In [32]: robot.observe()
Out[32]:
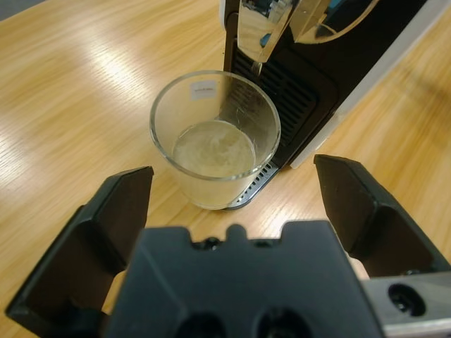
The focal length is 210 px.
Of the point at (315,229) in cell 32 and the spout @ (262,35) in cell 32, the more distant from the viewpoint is the spout @ (262,35) in cell 32.
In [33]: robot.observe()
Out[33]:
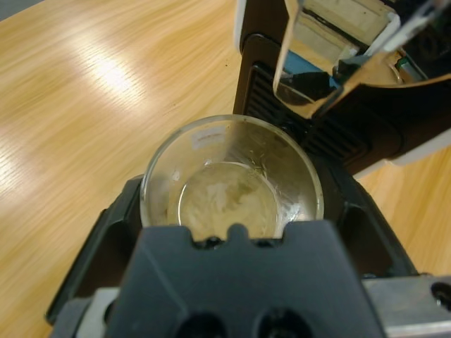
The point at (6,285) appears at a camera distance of 5.8 inches.
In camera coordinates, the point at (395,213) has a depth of 8.3 inches.
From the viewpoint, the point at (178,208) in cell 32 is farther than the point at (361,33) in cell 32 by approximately 4.5 inches.
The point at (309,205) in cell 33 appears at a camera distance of 3.7 inches.
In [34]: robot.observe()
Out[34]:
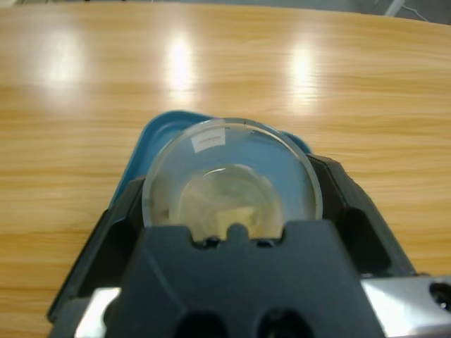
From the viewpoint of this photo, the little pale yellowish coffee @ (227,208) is 3.8 inches away.
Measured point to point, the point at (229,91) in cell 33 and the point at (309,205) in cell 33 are 7.4 inches apart.
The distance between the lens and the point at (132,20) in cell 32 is 11.4 inches.
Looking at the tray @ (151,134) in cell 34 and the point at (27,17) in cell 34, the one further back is the point at (27,17) in cell 34.
